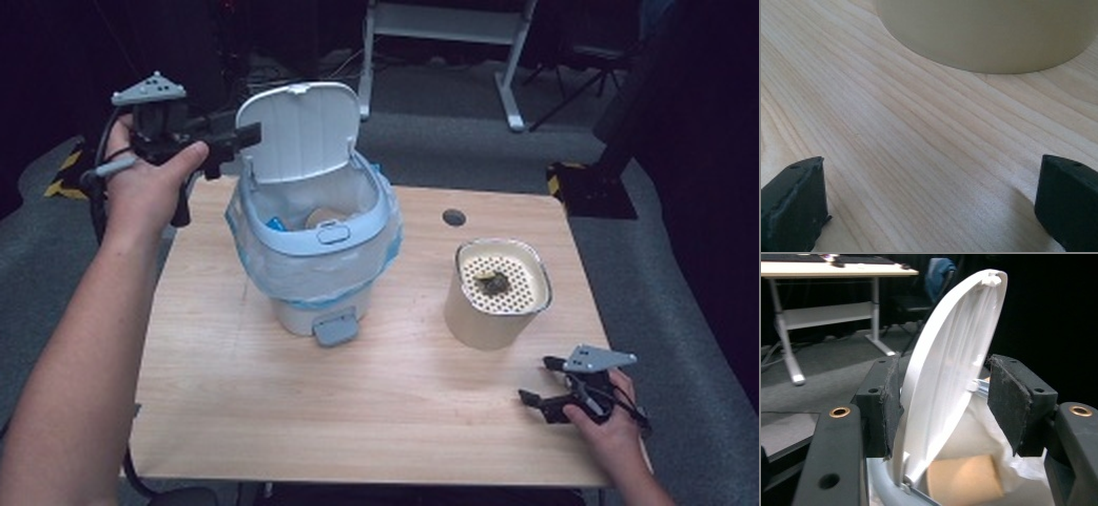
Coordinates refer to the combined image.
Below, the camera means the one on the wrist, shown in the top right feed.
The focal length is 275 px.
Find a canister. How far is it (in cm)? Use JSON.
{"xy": [994, 31], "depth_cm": 11.4}
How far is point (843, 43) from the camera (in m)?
0.146
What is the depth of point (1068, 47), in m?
0.127
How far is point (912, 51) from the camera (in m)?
0.142
